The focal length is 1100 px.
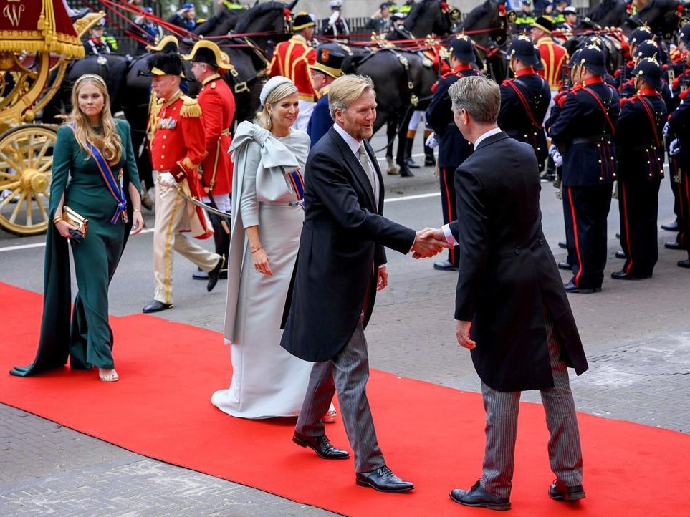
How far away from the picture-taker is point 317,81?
11.3m

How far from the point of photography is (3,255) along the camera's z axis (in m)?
11.2

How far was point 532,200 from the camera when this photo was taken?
465 centimetres

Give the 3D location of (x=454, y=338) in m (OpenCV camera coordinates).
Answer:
(0.79, 0.57, 7.87)

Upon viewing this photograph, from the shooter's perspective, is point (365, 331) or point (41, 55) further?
point (41, 55)

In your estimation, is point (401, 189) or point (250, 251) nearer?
point (250, 251)

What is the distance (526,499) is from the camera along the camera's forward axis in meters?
4.84

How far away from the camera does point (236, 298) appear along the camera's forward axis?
243 inches

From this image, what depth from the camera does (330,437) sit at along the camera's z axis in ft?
19.0

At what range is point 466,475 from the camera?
5.13m

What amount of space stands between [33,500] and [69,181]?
254 centimetres

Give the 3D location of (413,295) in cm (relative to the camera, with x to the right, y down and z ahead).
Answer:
(58, 31, 934)

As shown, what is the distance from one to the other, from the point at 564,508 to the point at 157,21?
1097 centimetres

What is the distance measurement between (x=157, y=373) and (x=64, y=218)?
1.15 metres

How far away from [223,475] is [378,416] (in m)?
1.15

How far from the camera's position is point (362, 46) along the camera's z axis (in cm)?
1594

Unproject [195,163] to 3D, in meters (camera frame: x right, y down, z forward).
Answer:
(-1.21, -0.77, 8.87)

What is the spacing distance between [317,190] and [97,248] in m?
2.44

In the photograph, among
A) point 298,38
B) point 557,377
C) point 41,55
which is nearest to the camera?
point 557,377

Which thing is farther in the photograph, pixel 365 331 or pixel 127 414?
pixel 365 331

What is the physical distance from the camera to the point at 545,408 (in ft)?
15.7

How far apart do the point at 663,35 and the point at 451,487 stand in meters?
14.3

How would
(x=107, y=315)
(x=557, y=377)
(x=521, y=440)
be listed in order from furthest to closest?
1. (x=107, y=315)
2. (x=521, y=440)
3. (x=557, y=377)
